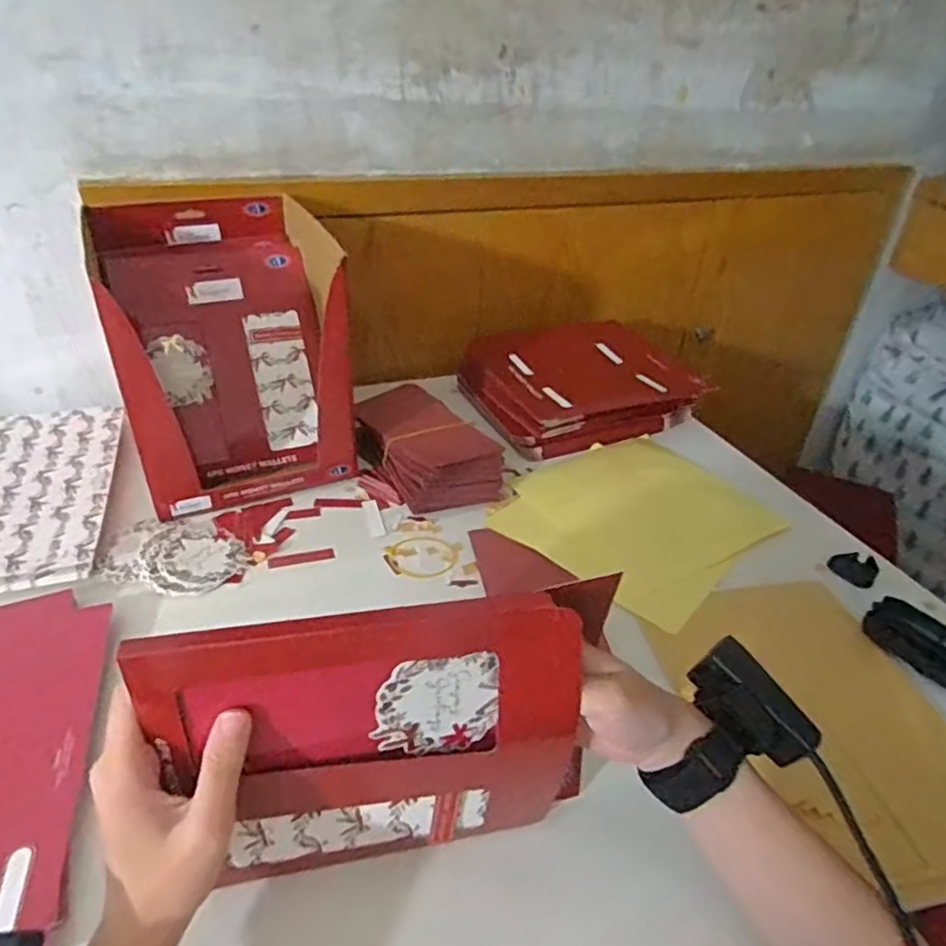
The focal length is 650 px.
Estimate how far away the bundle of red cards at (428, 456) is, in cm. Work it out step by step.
Opposite edges: (358, 402), (494, 502)
True span: about 18.9 cm
Apparent span = sqrt((494 - 358)^2 + (502 - 402)^2) = 169 px
Distance = focal length * true span / apparent span = 650 * 18.9 / 169 = 72.7 cm
